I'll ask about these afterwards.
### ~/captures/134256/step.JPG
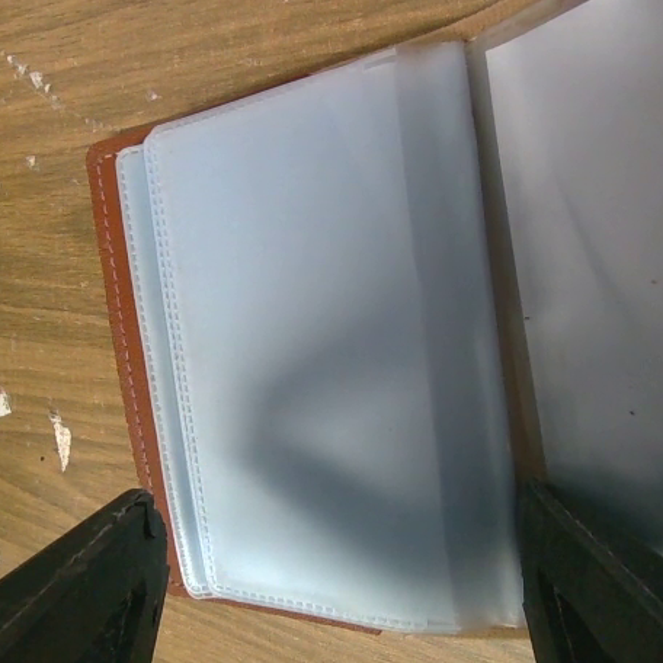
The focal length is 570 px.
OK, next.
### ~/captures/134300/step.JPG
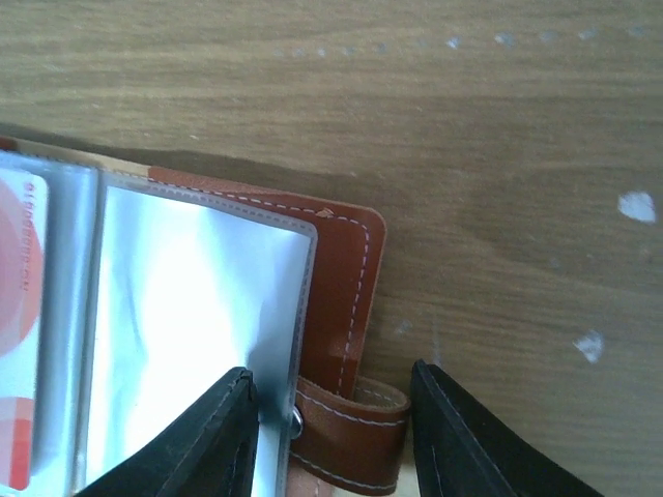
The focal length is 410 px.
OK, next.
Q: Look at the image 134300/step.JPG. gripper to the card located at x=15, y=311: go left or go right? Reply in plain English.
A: That's left.
